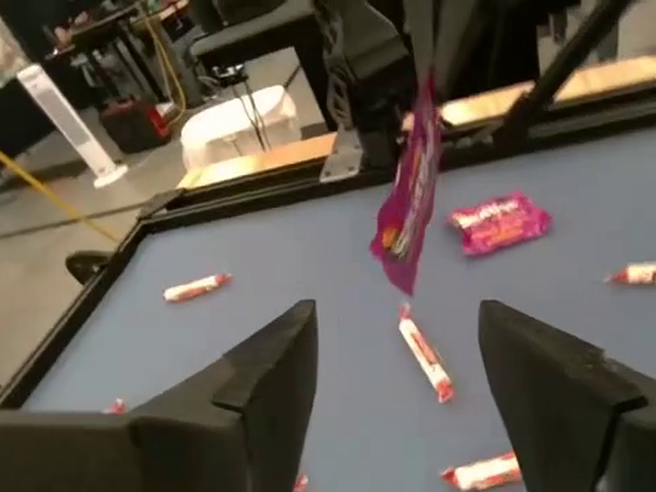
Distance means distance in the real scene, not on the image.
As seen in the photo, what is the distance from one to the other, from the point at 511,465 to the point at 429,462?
0.163 ft

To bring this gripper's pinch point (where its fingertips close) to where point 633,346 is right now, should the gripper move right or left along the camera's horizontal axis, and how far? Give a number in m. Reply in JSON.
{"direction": "right", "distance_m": 0.177}

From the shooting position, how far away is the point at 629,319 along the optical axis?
282mm

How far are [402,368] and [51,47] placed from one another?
15.647 ft

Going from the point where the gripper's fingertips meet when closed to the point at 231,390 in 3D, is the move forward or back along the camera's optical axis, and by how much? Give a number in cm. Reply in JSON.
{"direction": "back", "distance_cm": 4.4}

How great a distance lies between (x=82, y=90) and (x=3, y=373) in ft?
9.547

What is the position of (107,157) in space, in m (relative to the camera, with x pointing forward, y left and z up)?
(3.725, 1.778, 0.713)

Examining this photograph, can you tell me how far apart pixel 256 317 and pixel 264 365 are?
1.202 ft

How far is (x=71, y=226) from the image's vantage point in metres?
3.299

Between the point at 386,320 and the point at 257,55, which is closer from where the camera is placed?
the point at 386,320

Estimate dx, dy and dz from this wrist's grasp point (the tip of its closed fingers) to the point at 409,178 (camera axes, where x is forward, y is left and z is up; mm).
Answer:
(62, -13, 46)

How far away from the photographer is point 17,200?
427.6cm

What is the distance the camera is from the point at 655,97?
436 millimetres

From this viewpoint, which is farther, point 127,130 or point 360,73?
point 127,130

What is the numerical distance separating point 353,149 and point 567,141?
0.833ft

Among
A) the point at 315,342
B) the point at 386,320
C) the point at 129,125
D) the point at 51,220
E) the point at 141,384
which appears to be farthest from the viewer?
the point at 129,125

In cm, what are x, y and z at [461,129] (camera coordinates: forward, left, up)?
(51.4, -15.8, 13.8)

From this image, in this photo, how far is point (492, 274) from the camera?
357 mm

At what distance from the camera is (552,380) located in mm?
72

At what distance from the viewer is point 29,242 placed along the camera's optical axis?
3351 millimetres

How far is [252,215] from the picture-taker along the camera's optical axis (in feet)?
1.925

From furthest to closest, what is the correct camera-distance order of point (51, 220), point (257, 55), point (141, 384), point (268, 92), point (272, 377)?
point (51, 220) → point (268, 92) → point (257, 55) → point (141, 384) → point (272, 377)

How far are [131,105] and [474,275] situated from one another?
13.001 ft

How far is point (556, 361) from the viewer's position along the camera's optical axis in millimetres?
71

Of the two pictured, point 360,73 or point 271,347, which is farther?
point 360,73

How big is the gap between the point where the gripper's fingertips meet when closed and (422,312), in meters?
0.256

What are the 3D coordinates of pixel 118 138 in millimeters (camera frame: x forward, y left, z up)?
(3934, 1787, 918)
